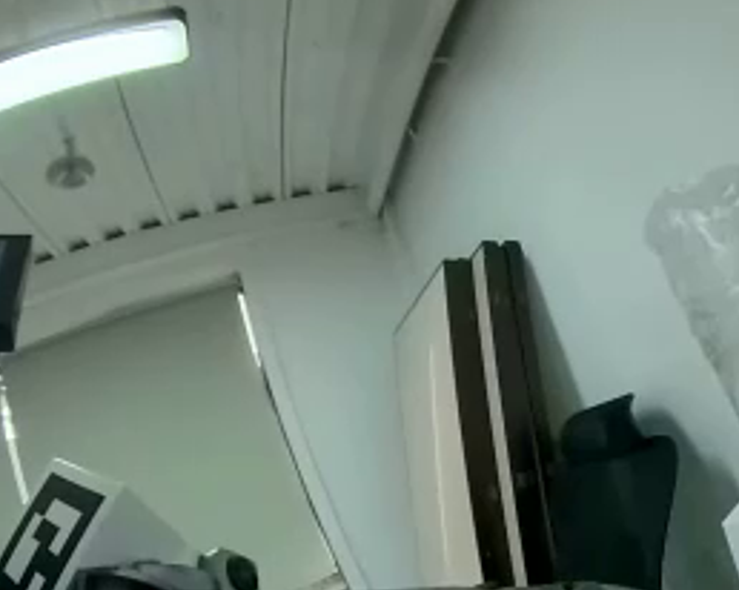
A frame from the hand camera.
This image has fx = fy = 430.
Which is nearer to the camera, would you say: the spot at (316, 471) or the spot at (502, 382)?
the spot at (502, 382)
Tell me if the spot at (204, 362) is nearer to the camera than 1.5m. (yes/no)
no
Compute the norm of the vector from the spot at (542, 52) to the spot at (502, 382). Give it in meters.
1.16m
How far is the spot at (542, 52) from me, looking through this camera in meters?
1.39m
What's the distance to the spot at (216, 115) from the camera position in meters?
2.25m
